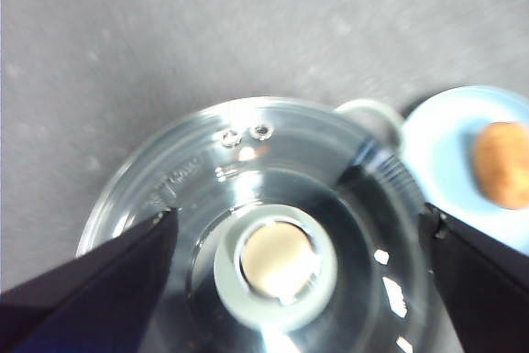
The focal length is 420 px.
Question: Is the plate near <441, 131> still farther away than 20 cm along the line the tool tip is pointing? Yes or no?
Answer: yes

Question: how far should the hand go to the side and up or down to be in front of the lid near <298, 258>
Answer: left: 0.1 cm, down: 7.5 cm

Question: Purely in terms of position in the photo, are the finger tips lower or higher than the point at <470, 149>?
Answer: lower

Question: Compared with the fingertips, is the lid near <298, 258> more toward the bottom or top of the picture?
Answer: bottom

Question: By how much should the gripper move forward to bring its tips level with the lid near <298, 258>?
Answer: ~7.9 cm

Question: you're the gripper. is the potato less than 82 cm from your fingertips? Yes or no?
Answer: yes

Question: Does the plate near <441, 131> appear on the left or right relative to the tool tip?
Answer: right

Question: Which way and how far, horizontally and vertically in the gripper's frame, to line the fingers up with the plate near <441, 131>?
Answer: right: 15.9 cm, down: 9.0 cm

